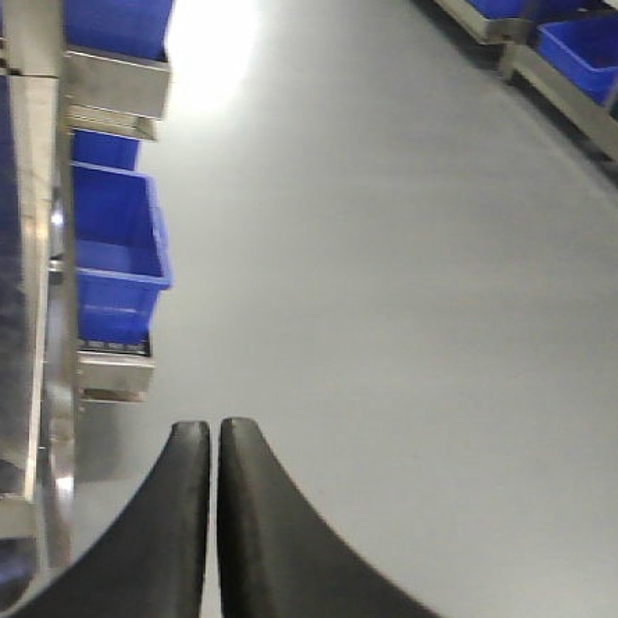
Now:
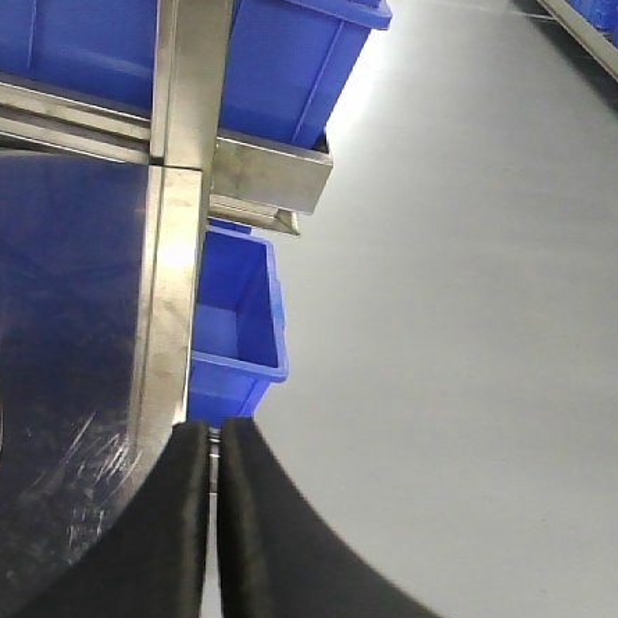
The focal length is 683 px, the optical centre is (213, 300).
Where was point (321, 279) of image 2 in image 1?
[208, 220]
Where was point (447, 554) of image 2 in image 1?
[332, 435]
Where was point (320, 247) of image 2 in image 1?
[205, 192]
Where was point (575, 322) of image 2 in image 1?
[434, 237]
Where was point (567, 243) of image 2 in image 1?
[425, 171]
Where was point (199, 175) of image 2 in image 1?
[53, 81]
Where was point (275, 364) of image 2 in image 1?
[161, 274]
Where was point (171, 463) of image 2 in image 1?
on the gripper
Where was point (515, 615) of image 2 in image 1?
[392, 475]
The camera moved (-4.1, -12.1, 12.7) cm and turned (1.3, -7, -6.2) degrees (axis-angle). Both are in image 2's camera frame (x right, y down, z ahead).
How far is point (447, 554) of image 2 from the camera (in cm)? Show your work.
Match in image 1: (332, 435)
Lens distortion: small
Without the rotation = (332, 435) rotated by (-1.3, 7, 6.2) degrees = (404, 472)
Disparity in y = 472 - 554 = -82 px
Pixels from centre = 472 - 300 = 172 px
Depth = (focal length · move down - pixels from centre · move ahead) / disparity = (683 · (-12.1) - 172 · 12.7) / (-82) = (-8264.3 - 2184.4) / (-82) = -10448.7 / (-82) = 127.4 cm
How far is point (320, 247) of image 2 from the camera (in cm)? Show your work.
Match in image 1: (205, 192)
Lens distortion: small
Without the rotation = (205, 192) rotated by (-1.3, 7, 6.2) degrees = (299, 211)
Disparity in y = 211 - 247 = -36 px
Pixels from centre = 211 - 300 = -89 px
Depth = (focal length · move down - pixels from centre · move ahead) / disparity = (683 · (-12.1) - (-89) · 12.7) / (-36) = (-8264.3 - (-1130.3)) / (-36) = -7134 / (-36) = 198.2 cm
